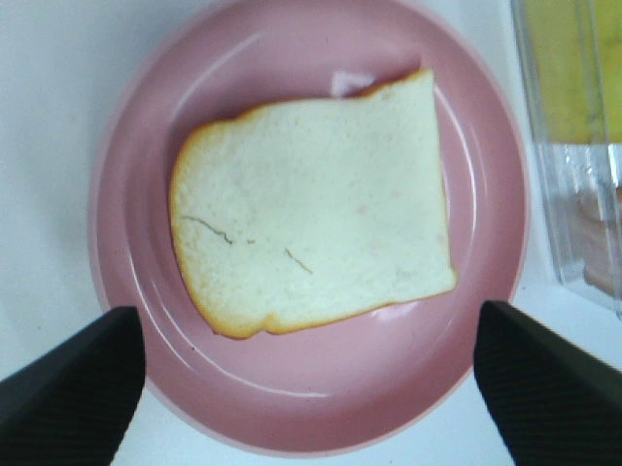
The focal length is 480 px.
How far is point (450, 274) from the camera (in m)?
0.24
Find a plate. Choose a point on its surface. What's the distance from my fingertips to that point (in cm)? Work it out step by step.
Where the fingertips would meet: pixel (308, 337), depth ~ 12.1 cm
Plate: pixel (333, 387), depth ~ 24.9 cm
Ahead = object depth - fingertip depth = 24.9 - 12.1 = 12.8 cm
Right of the fingertips ~ 1.3 cm
Down from the fingertips ~ 5.9 cm
Distance = sqrt(ahead**2 + right**2 + down**2) = sqrt(12.8**2 + 1.3**2 + 5.9**2) = 14.2 cm
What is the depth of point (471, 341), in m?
0.25
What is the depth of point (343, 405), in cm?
24.7
